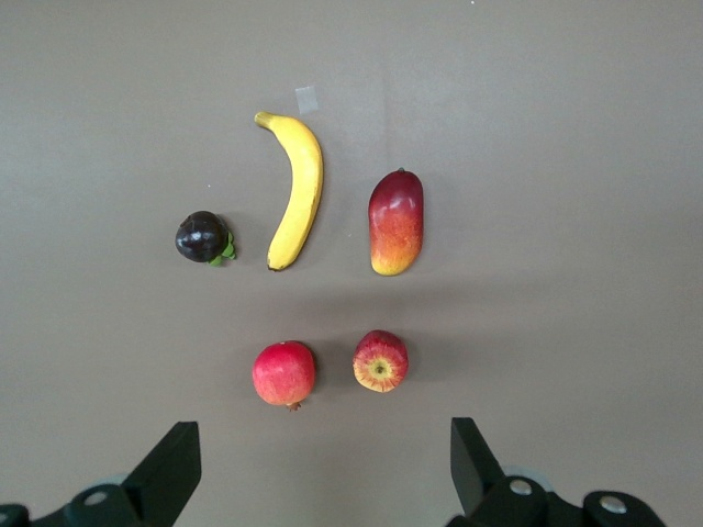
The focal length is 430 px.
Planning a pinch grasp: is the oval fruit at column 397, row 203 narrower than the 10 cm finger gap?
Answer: yes
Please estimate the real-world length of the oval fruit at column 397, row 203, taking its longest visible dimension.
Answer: approx. 11.6 cm
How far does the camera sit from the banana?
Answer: approx. 49.0 cm
